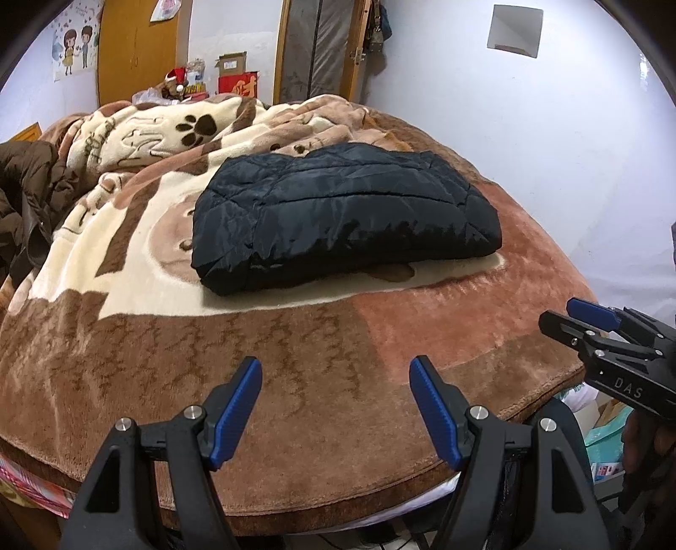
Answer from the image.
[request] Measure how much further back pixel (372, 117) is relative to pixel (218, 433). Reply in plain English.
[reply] About 0.882 m further away.
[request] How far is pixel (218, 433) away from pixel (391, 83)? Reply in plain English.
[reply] Around 2.708 m, point to point.
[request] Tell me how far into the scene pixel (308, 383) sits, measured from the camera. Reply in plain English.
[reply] Somewhere near 0.257 m.
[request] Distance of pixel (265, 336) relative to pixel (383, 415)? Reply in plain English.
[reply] Around 0.160 m, point to point.
